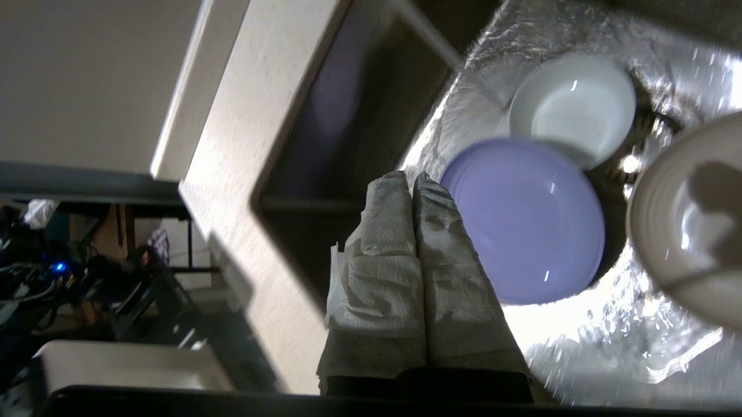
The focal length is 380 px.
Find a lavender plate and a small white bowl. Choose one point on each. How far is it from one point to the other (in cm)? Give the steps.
Lavender plate: pixel (522, 191), depth ≈ 40.3 cm
Small white bowl: pixel (573, 108), depth ≈ 40.8 cm
Gap in the image plane ≈ 10.9 cm
Depth gap = 40.8 − 40.3 = 0.5 cm
Straight-line distance = √(gap in the image plane² + depth gap²) = √(10.9² + 0.5²) = 10.9 cm
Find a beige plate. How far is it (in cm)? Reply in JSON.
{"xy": [684, 219], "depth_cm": 34.6}
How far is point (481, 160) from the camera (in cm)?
42.0
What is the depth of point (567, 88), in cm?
41.0
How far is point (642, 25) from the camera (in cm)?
36.7
